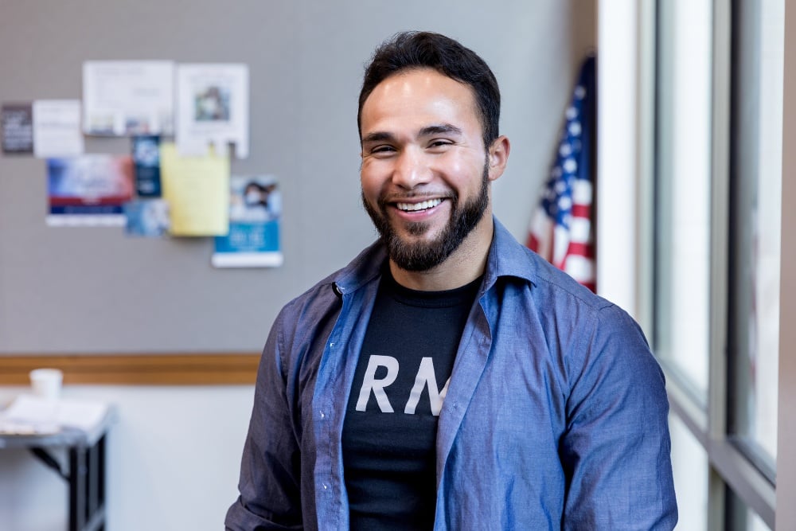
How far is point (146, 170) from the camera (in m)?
2.713
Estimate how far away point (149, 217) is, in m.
2.721
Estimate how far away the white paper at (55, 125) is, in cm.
269.3
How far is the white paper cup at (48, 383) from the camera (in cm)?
261.9
